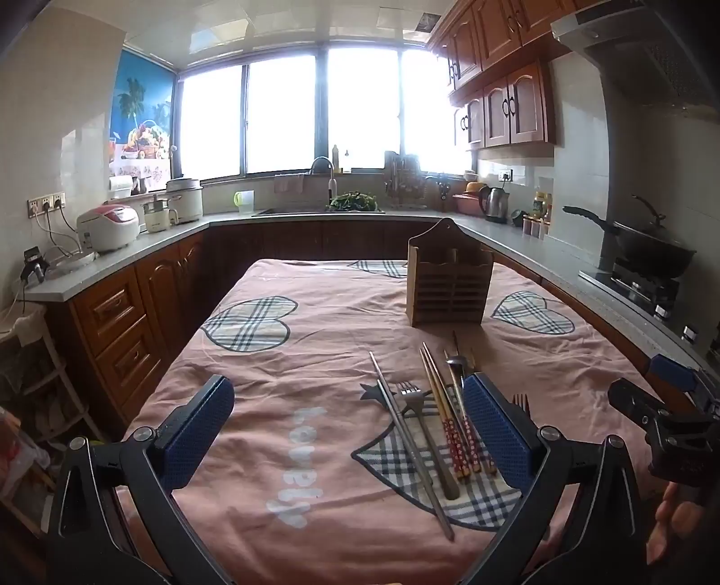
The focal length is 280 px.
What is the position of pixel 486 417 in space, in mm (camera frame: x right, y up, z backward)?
(49, -43, -82)

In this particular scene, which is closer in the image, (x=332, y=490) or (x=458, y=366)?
(x=332, y=490)

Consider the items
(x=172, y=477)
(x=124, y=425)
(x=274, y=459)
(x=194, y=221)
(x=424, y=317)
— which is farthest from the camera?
(x=194, y=221)

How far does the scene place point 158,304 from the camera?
1061 mm

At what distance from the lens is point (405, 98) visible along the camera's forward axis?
187.1 centimetres

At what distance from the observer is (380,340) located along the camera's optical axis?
1.435ft

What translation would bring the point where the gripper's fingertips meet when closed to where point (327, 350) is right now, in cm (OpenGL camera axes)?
(-2.8, -4.7, -27.9)

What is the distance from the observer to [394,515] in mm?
175

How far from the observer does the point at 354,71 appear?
70.13 inches

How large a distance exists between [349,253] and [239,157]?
1376mm

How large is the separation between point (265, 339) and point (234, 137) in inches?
89.31

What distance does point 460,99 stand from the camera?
59.58 inches

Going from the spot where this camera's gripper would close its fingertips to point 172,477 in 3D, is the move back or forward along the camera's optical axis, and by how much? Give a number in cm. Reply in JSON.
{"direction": "back", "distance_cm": 7.6}

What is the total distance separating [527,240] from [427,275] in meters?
0.923

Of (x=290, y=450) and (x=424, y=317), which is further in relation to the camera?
(x=424, y=317)

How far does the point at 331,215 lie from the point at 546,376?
54.14 inches

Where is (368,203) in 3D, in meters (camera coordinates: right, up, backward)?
(0.143, 0.593, -1.718)

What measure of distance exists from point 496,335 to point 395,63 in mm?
2443

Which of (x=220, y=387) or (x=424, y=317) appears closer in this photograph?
(x=220, y=387)

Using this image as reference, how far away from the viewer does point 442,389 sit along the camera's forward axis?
12.68 inches

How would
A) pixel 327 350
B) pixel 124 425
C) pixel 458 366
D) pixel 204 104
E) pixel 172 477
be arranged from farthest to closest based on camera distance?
pixel 204 104, pixel 124 425, pixel 327 350, pixel 458 366, pixel 172 477

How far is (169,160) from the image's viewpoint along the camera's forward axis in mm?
1896

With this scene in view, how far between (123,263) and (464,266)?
3.686ft

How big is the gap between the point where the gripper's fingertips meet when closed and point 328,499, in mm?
151

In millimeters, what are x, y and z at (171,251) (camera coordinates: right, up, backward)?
(-861, 217, -1165)

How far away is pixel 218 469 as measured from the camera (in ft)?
0.694

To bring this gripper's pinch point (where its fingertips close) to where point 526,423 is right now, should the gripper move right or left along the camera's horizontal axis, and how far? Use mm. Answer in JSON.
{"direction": "right", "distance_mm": 56}
